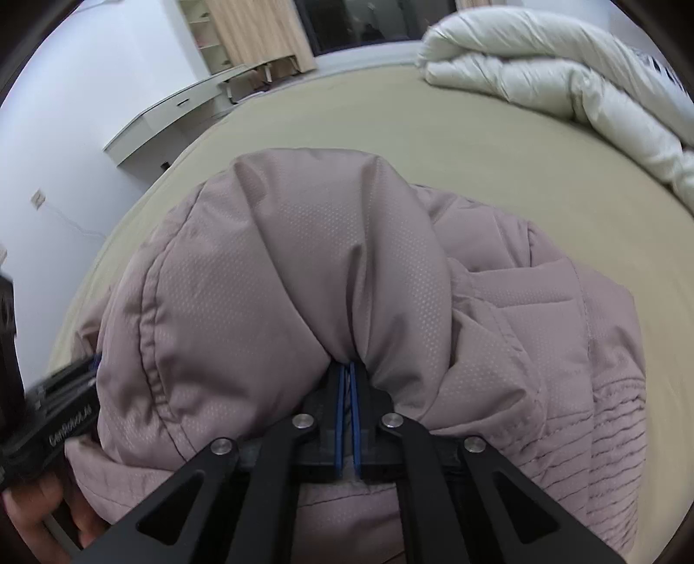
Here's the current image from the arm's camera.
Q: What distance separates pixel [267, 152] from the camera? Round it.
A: around 11 cm
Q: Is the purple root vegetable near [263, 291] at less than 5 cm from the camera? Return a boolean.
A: not in the image
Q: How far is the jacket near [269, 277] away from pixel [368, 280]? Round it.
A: around 4 cm
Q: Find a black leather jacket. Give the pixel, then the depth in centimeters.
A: black leather jacket not visible
